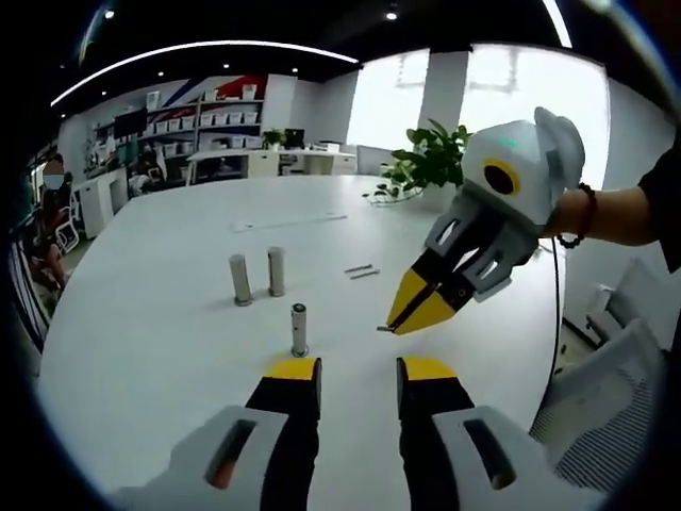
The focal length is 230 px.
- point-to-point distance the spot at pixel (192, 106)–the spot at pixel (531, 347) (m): 5.79
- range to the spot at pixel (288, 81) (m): 4.09
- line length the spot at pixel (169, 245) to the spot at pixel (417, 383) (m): 0.48
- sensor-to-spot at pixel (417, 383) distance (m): 0.08
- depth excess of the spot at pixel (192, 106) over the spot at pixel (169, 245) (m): 2.71
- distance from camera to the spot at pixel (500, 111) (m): 1.67
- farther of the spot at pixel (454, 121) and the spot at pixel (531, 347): spot at pixel (454, 121)
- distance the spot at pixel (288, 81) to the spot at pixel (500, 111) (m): 4.84
